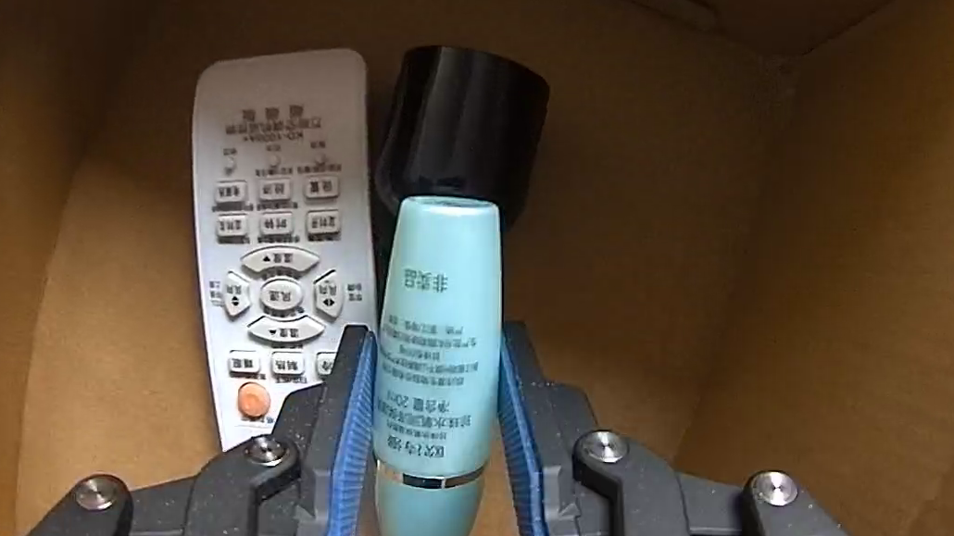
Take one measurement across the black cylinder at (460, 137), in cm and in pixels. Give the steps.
Actual size ≈ 3.5 cm
Edges: (388, 121), (534, 155)
Apparent size = √((534 - 388)² + (155 - 121)²) = 150 px
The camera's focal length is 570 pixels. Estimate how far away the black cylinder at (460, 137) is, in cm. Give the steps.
Depth = focal length × actual size / apparent size = 570 × 3.5 / 150 = 13.3 cm
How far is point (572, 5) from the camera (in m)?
0.156
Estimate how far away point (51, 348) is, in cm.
15.8
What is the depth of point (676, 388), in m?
0.149
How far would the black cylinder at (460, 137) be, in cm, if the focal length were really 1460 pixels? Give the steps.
Depth = focal length × actual size / apparent size = 1460 × 3.5 / 150 = 34.1 cm
